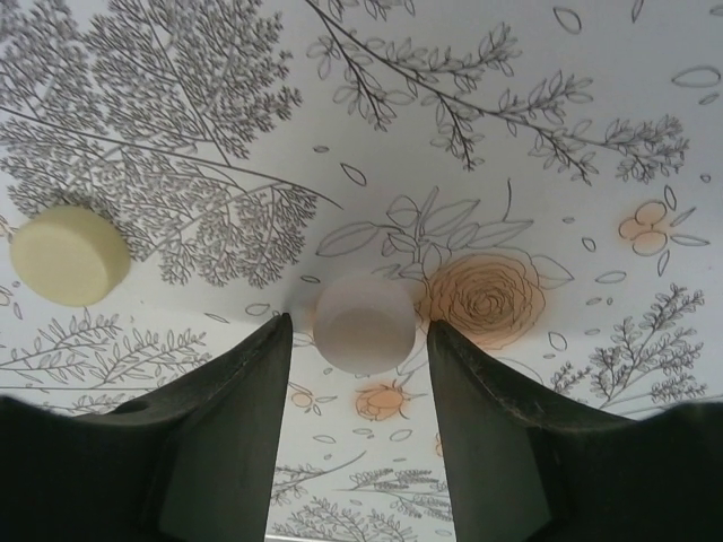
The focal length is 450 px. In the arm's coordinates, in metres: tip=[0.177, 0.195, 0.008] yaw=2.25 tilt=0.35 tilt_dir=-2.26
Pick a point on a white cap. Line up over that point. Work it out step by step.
White cap: at (364, 322)
Where the gripper would land: (358, 326)
Offset right in the image ≈ 0.003 m
Offset up in the image ≈ 0.010 m
Image right, in the arm's axes = (cos(yaw), sin(yaw)) = (cos(2.25), sin(2.25)) = (-0.628, 0.778)
Image up, in the arm's axes = (-sin(yaw), cos(yaw)) = (-0.778, -0.628)
Move = offset right * image right + offset up * image up = 0.003 * (-0.628, 0.778) + 0.010 * (-0.778, -0.628) = (-0.010, -0.004) m
Target = tip + move = (0.177, 0.195) + (-0.010, -0.004) = (0.167, 0.191) m
Length of the move = sqrt((-0.010)^2 + (-0.004)^2) = 0.011 m
Lined up before moving (within 0.02 m)? 0.011 < 0.02, so yes
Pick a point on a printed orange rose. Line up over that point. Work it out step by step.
Printed orange rose: at (488, 299)
Where the gripper would land: (358, 326)
Offset right in the image ≈ 0.042 m
Offset up in the image ≈ 0.011 m
Image right, in the arm's axes = (cos(yaw), sin(yaw)) = (cos(2.25), sin(2.25)) = (-0.628, 0.778)
Image up, in the arm's axes = (-sin(yaw), cos(yaw)) = (-0.778, -0.628)
Move = offset right * image right + offset up * image up = 0.042 * (-0.628, 0.778) + 0.011 * (-0.778, -0.628) = (-0.035, 0.026) m
Target = tip + move = (0.177, 0.195) + (-0.035, 0.026) = (0.142, 0.221) m
Length of the move = sqrt((-0.035)^2 + 0.026^2) = 0.044 m
Lined up before moving (within 0.02 m)? 0.044 >= 0.02, so no
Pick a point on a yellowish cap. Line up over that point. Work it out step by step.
Yellowish cap: at (70, 255)
Where the gripper would land: (358, 326)
Offset right in the image ≈ -0.085 m
Offset up in the image ≈ 0.029 m
Image right, in the arm's axes = (cos(yaw), sin(yaw)) = (cos(2.25), sin(2.25)) = (-0.628, 0.778)
Image up, in the arm's axes = (-sin(yaw), cos(yaw)) = (-0.778, -0.628)
Move = offset right * image right + offset up * image up = -0.085 * (-0.628, 0.778) + 0.029 * (-0.778, -0.628) = (0.031, -0.084) m
Target = tip + move = (0.177, 0.195) + (0.031, -0.084) = (0.208, 0.111) m
Length of the move = sqrt(0.031^2 + (-0.084)^2) = 0.090 m
Lined up before moving (within 0.02 m)? 0.090 >= 0.02, so no
